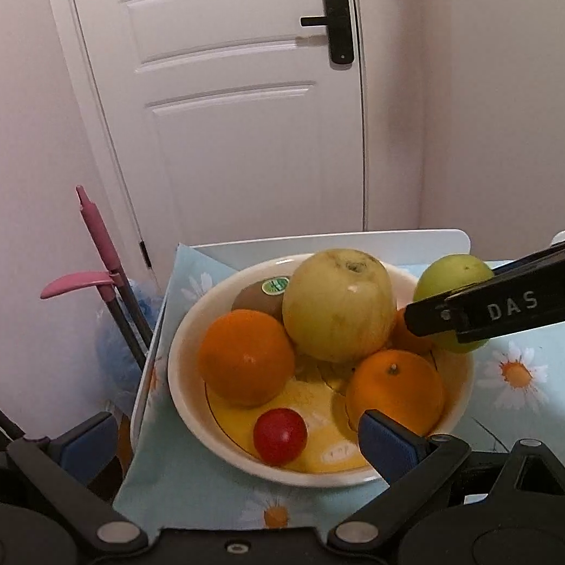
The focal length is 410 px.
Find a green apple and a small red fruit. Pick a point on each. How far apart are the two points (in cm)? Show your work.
Green apple: pixel (338, 302), depth ≈ 21.6 cm
Small red fruit: pixel (280, 429), depth ≈ 21.5 cm
Difference across the image ≈ 7.6 cm
Depth difference = 21.6 - 21.5 = 0.1 cm
Total distance = sqrt(difference across the image^2 + depth difference^2) = sqrt(7.6^2 + 0.1^2) = 7.6 cm
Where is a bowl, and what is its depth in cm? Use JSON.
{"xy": [455, 368], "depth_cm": 22.5}
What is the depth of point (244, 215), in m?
1.276
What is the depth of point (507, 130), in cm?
58.4
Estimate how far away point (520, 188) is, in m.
0.591
